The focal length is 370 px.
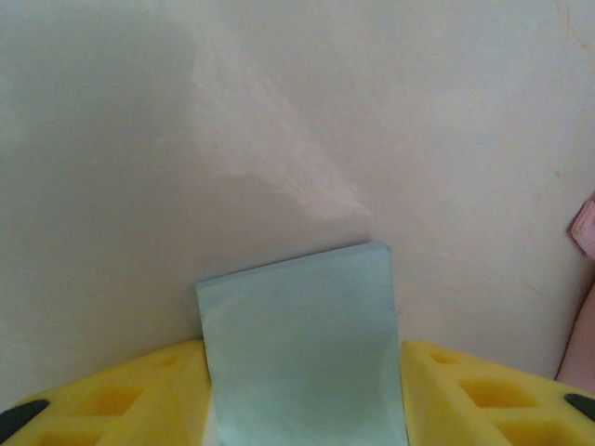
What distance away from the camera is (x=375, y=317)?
9.3 cm

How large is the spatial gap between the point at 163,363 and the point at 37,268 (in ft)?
0.104

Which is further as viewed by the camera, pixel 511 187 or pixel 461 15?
pixel 511 187

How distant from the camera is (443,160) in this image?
104mm

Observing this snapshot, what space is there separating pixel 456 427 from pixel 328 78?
7.2 centimetres

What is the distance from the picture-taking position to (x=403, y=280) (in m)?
0.113

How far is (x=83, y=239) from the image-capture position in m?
0.070

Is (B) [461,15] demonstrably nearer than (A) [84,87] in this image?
No

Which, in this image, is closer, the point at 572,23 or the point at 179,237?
the point at 179,237

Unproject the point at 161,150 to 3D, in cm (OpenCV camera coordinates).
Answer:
(-2.7, -1.4, 7.2)

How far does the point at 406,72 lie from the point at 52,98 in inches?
2.98

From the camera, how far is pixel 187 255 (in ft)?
0.264

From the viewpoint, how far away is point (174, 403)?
69 mm

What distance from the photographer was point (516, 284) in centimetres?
14.1

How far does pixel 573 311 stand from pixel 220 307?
0.564 ft

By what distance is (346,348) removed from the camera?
92 mm

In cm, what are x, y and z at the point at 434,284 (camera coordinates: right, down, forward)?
(4.5, 2.1, 12.0)
